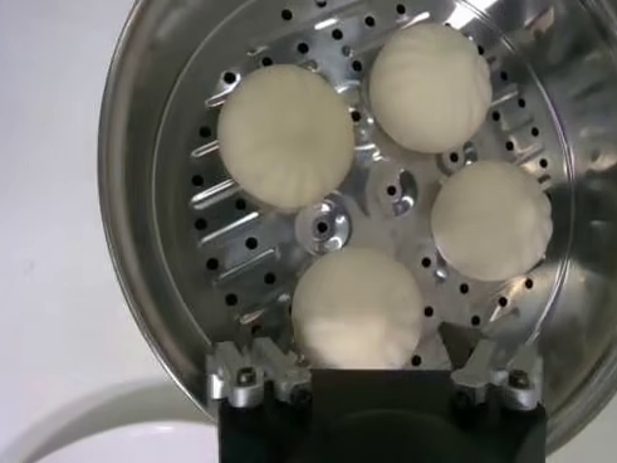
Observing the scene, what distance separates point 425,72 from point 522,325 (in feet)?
0.596

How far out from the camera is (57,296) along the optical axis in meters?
0.364

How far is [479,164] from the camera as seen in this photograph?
25.0 centimetres

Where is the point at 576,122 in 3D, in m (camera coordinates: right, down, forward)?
(0.185, -0.075, 0.266)

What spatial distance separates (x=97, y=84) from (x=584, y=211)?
409mm

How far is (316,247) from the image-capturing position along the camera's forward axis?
251mm

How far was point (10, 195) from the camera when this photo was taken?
14.27 inches

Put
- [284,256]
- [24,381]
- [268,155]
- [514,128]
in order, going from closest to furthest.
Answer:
[268,155] → [284,256] → [514,128] → [24,381]

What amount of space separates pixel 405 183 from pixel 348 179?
3.8cm

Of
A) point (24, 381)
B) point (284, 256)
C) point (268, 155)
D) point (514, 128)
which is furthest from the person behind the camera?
point (24, 381)

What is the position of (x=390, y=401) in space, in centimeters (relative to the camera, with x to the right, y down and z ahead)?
(3.0, 6.3, 14.9)

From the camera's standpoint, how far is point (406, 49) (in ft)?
0.758

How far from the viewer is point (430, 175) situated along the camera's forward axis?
26.6cm

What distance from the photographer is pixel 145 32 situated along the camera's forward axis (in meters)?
0.179

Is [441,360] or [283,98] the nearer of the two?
[283,98]

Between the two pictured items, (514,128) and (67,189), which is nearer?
(514,128)

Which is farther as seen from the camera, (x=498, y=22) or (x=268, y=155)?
(x=498, y=22)

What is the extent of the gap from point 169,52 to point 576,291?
28.8 centimetres

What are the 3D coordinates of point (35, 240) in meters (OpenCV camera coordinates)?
(-0.225, 0.008, 0.363)

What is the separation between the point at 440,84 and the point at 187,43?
13.9 cm

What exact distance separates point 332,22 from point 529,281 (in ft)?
0.722

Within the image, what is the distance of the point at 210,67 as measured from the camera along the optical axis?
0.797 ft

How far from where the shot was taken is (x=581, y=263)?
0.268 meters
